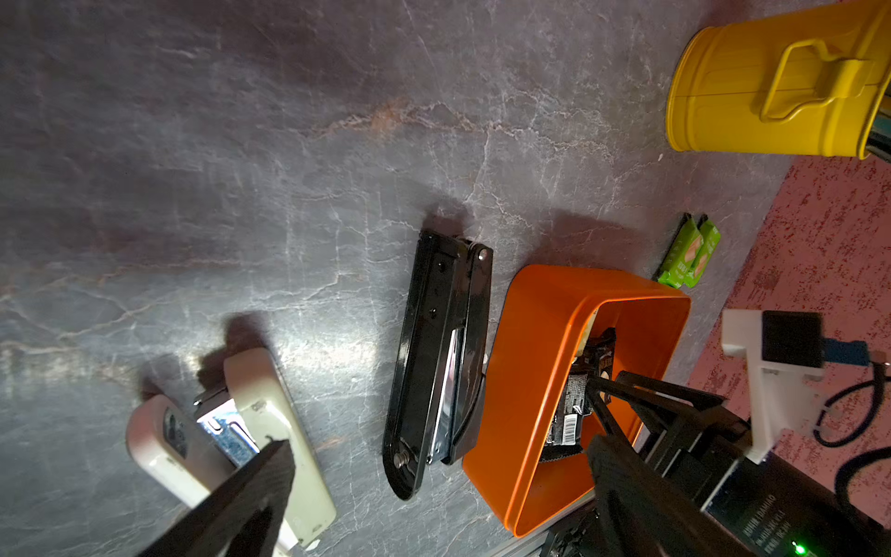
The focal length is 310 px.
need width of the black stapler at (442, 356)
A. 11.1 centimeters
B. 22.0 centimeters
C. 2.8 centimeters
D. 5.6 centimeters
D. 5.6 centimeters
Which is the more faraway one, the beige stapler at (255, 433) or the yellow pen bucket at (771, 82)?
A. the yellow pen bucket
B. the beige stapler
A. the yellow pen bucket
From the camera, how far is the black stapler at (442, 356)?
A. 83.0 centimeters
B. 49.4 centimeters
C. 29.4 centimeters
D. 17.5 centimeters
D. 17.5 centimeters
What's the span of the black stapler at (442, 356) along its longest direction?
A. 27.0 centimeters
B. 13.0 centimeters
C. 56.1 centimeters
B. 13.0 centimeters
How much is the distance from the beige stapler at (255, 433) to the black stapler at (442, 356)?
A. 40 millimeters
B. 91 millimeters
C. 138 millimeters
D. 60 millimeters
B. 91 millimeters
